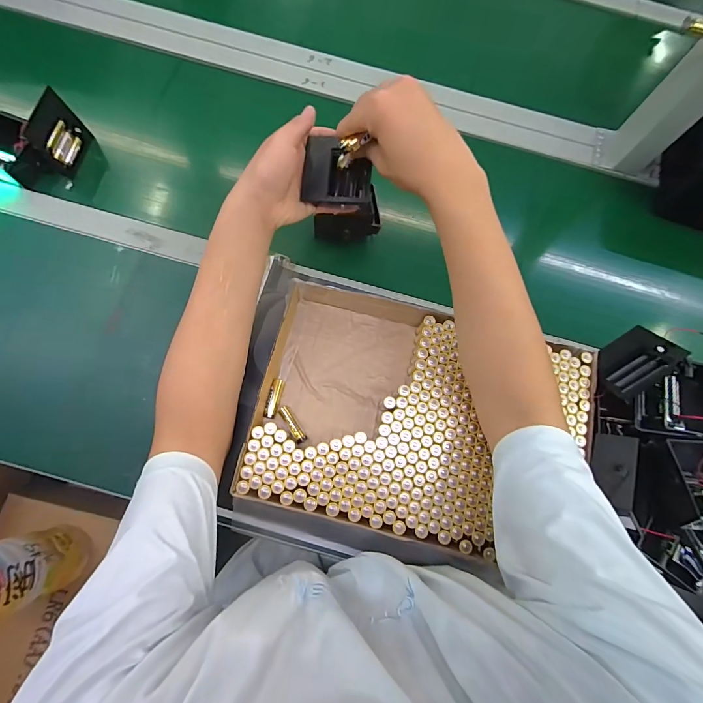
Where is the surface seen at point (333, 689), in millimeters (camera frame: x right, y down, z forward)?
(-11, 215, 231)

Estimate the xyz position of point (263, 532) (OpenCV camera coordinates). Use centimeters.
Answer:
(-10.3, 21.1, 42.2)

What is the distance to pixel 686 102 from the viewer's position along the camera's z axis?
0.469 m

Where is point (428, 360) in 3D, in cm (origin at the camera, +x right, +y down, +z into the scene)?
(9.0, 1.0, 42.8)

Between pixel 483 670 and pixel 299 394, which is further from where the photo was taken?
pixel 299 394

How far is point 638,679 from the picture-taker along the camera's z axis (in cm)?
18.6

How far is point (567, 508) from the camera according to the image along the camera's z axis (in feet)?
0.873

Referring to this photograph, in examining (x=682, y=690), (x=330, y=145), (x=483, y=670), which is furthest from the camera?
(x=330, y=145)

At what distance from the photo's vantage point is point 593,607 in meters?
0.222

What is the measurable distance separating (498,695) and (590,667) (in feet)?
0.173

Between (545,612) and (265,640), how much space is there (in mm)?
195

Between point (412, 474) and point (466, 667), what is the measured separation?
0.181m

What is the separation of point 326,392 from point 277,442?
0.095m

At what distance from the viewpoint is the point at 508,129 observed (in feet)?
2.248

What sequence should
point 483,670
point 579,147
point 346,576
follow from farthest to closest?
point 579,147, point 346,576, point 483,670

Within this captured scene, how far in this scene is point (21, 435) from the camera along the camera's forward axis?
466mm

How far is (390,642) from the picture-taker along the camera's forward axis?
0.898 ft

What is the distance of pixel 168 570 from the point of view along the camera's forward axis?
0.270m

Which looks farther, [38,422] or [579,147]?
[579,147]

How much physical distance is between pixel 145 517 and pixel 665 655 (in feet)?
1.145

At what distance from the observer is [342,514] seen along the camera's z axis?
0.383 meters

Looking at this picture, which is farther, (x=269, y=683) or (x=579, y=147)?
(x=579, y=147)

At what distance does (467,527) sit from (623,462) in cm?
17.7
